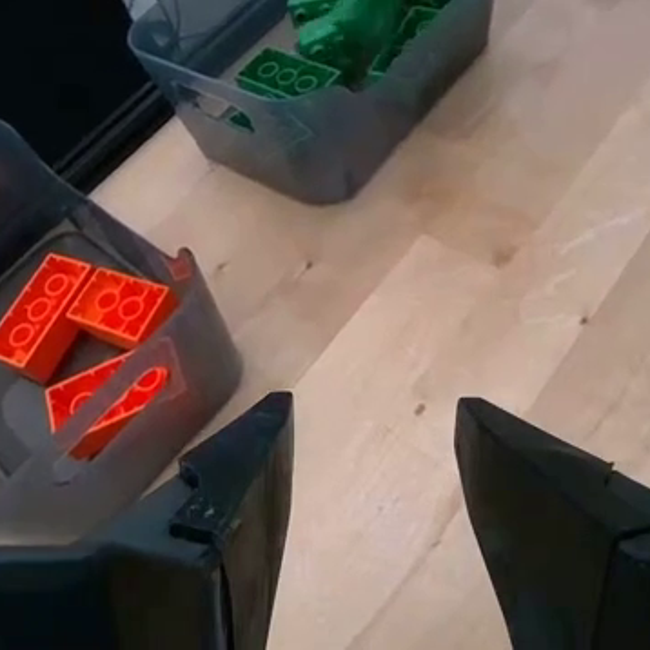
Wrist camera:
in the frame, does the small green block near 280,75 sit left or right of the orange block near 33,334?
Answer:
right
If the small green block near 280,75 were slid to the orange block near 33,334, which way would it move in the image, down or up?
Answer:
down
